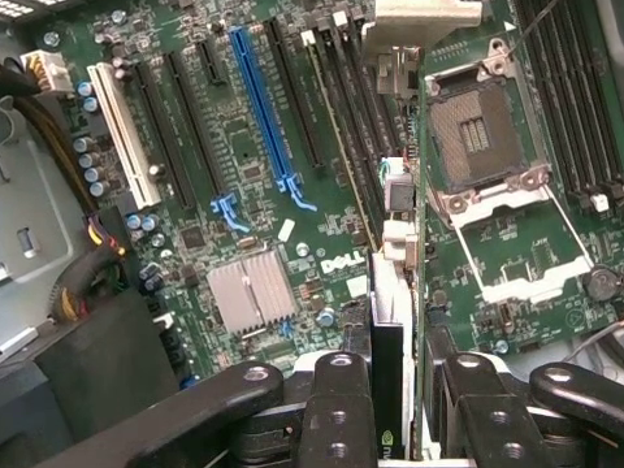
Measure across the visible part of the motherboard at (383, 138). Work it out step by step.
Real size ≈ 30.7 cm
Edges: (121, 213), (610, 74)
Size in the image = √((610 - 121)² + (213 - 74)²) = 508 px
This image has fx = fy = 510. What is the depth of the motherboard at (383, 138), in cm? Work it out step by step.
Depth = focal length × real size / size in the image = 510 × 30.7 / 508 = 30.8 cm
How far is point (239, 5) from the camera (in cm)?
29.9
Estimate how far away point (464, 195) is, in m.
0.310
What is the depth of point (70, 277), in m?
0.247
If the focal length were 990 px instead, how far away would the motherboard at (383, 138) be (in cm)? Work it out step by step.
Depth = focal length × real size / size in the image = 990 × 30.7 / 508 = 59.8 cm
